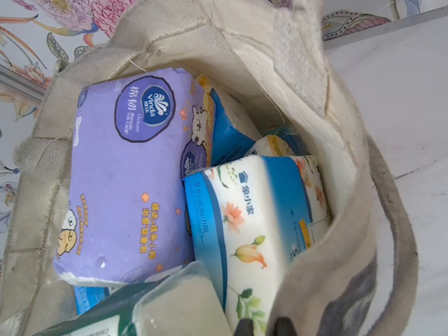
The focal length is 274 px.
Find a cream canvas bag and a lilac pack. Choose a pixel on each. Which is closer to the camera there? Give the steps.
Cream canvas bag: at (304, 72), depth: about 13.3 cm
Lilac pack: at (126, 182), depth: about 17.8 cm
Depths: 13.3 < 17.8
Closer: cream canvas bag
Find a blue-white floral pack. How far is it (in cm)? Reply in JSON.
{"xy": [253, 216], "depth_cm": 15.0}
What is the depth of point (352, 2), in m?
0.426
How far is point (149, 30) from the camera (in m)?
0.180
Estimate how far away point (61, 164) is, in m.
0.246
